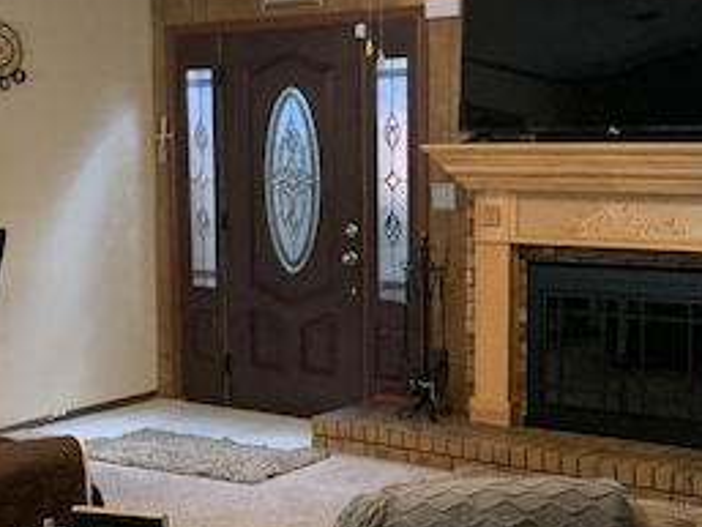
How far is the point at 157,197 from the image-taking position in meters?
7.24

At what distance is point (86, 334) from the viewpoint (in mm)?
6890

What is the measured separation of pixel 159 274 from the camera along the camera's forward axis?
7.29m

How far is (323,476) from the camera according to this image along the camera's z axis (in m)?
5.59

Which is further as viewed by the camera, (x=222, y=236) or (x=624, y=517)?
(x=222, y=236)

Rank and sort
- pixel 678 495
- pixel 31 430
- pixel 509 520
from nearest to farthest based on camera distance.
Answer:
pixel 509 520
pixel 678 495
pixel 31 430

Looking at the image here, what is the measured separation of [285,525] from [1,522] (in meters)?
1.56

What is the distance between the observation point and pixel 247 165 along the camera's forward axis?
22.6ft

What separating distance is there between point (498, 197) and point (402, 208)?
2.45 ft

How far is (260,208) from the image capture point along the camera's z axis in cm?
686

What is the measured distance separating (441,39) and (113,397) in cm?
262

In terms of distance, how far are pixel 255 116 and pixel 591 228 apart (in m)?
2.06

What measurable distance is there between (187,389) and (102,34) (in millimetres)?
1982

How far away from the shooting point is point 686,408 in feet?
17.9

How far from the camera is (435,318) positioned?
631 centimetres

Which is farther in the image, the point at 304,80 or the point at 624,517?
the point at 304,80

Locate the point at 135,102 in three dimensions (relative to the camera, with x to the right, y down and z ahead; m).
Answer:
(-1.17, -0.88, 7.10)

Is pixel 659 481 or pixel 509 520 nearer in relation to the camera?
pixel 509 520

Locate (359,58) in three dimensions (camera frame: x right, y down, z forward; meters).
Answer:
(0.04, -1.01, 6.47)

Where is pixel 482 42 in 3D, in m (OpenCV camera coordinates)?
(0.58, -0.98, 5.85)

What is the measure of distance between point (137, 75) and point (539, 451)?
313 centimetres

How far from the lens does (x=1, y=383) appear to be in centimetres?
644

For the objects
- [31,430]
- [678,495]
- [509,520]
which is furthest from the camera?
[31,430]
